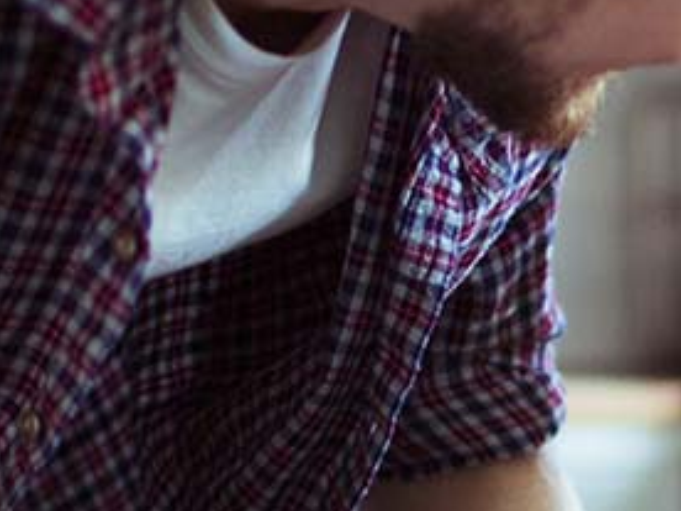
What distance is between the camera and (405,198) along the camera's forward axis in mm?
1229

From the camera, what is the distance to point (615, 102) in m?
3.47

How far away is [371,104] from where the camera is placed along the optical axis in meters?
1.26

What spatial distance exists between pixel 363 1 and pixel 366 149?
172 mm

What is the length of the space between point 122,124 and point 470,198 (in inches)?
9.6

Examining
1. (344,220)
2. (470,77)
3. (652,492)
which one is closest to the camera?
(470,77)

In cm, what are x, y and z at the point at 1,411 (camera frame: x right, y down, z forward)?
(-14, 7, 122)

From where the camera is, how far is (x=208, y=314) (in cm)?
136

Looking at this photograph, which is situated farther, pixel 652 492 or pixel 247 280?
pixel 652 492

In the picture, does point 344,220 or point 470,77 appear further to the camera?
point 344,220

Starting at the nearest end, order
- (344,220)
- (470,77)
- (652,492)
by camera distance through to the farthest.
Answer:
1. (470,77)
2. (344,220)
3. (652,492)

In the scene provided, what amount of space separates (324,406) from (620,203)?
7.69ft

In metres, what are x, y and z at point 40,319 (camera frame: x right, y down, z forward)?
(-0.12, 0.03, 1.17)

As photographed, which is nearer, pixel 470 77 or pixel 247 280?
pixel 470 77

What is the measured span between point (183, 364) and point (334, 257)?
10 cm

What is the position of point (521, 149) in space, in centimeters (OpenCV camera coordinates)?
(8, -5, 127)

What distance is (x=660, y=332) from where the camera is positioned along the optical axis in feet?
12.1

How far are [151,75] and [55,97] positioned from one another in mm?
47

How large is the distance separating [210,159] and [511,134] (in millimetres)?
129

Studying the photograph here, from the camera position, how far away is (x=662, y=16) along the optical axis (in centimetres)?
104

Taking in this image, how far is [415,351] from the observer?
49.7 inches

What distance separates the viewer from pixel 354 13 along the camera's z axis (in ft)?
4.08

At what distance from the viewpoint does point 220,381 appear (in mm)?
1386
